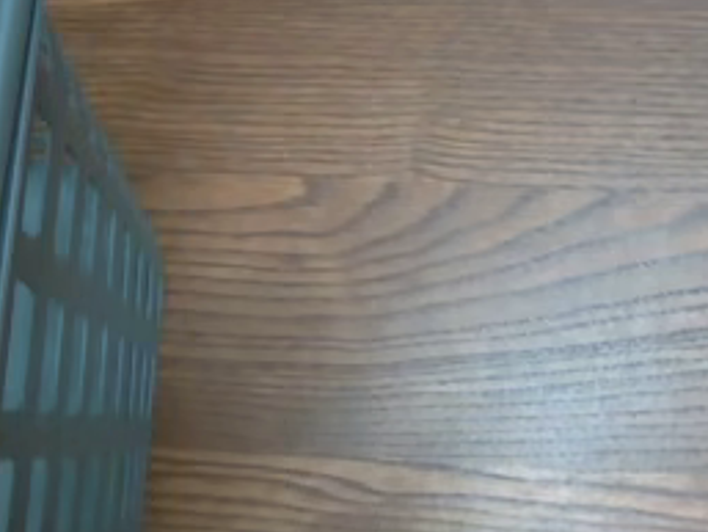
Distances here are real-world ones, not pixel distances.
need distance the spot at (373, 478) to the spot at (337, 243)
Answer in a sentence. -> The Euclidean distance from the spot at (373, 478) to the spot at (337, 243) measures 10.1cm.
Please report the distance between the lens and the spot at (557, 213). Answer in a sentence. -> The distance from the camera to the spot at (557, 213) is 39.2cm.
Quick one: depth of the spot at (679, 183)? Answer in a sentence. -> In this image, the depth of the spot at (679, 183) is roughly 39.3cm.
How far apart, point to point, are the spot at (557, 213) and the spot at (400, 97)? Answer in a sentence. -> As the crow flies, the spot at (557, 213) to the spot at (400, 97) is 8.5cm.
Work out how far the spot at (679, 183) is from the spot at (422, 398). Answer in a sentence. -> As the crow flies, the spot at (679, 183) to the spot at (422, 398) is 14.1cm.
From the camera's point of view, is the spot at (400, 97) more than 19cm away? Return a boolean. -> true
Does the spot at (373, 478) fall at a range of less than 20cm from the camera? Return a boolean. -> false
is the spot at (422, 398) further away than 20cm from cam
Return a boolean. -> true
